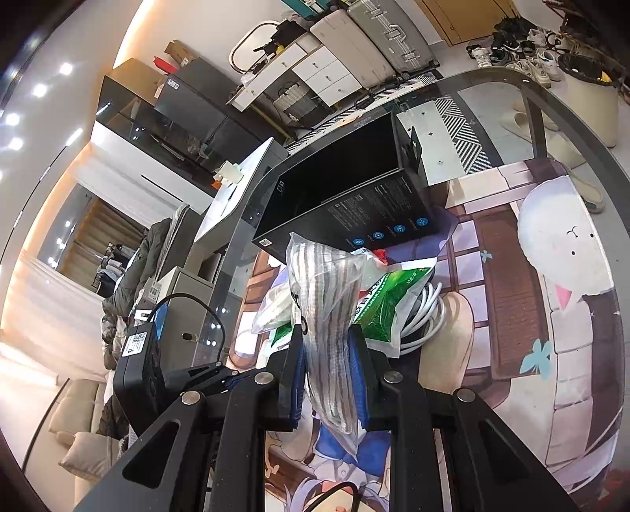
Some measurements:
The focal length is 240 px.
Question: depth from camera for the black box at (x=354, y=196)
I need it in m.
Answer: around 0.180 m

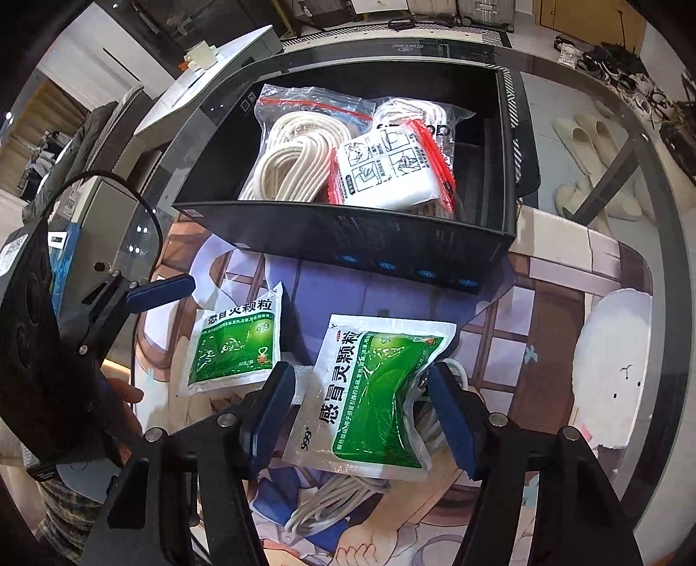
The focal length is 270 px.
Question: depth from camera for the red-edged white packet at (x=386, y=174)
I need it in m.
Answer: around 0.117 m

